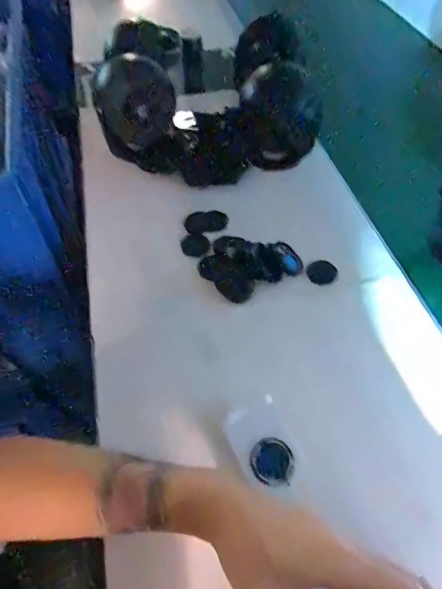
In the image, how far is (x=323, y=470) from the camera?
0.475 meters

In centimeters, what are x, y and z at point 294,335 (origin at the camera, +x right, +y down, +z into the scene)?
(9.2, 5.1, 47.4)

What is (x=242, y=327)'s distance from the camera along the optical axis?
1.511 ft

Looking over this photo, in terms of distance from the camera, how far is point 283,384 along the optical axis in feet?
1.591

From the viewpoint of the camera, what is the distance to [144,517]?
0.918ft

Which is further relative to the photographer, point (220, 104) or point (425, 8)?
point (425, 8)

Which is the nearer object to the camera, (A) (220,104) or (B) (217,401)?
(B) (217,401)

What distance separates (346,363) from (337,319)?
0.059 metres

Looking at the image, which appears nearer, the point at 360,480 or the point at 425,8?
the point at 360,480

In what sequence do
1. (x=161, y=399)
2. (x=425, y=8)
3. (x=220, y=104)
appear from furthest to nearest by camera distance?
(x=425, y=8), (x=220, y=104), (x=161, y=399)

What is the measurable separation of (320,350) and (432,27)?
94.0 centimetres

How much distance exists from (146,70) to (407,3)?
738 mm

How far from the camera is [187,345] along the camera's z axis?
44.8 cm

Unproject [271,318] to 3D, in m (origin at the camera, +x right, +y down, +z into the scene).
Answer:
(0.062, 0.030, 0.464)

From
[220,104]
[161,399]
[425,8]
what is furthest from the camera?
[425,8]

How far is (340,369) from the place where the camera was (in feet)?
1.591

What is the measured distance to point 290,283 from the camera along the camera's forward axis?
46.5 centimetres

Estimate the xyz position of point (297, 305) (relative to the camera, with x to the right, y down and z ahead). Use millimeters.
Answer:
(94, 14, 467)

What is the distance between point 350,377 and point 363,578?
28.6cm

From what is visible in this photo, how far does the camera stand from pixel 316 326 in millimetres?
475

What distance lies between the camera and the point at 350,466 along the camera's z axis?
472 mm

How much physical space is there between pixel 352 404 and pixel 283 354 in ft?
0.362

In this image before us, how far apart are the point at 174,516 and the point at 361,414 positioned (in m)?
0.297
